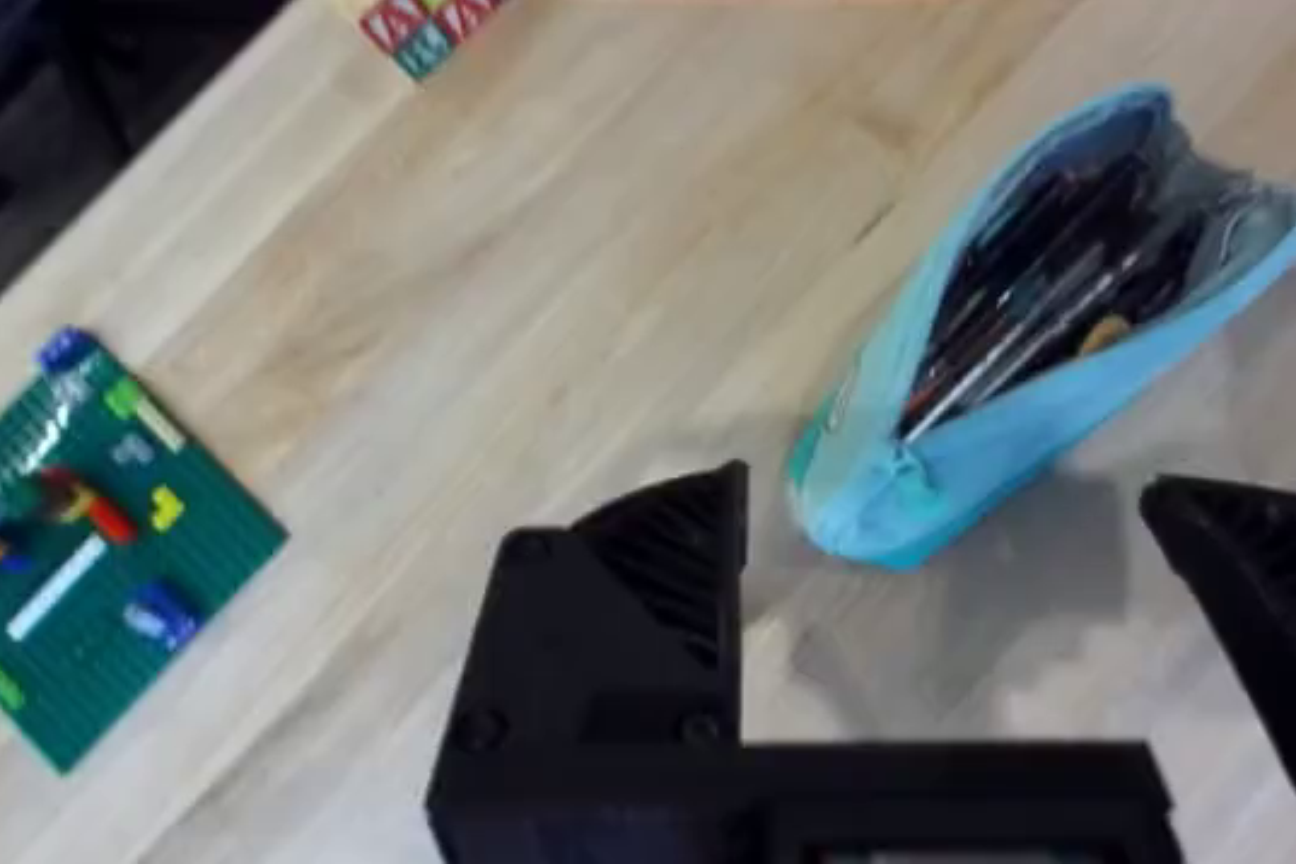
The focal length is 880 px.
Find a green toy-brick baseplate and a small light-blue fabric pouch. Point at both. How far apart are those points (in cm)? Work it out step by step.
Green toy-brick baseplate: at (76, 650), depth ≈ 43.1 cm
Small light-blue fabric pouch: at (886, 493), depth ≈ 33.4 cm
Offset in the image plane ≈ 39.1 cm
Depth offset = 43.1 - 33.4 = 9.7 cm
Distance = sqrt(offset in the image plane^2 + depth offset^2) = sqrt(39.1^2 + 9.7^2) = 40.3 cm
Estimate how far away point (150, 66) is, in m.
1.420
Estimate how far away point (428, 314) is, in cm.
44.3
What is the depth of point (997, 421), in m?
0.324
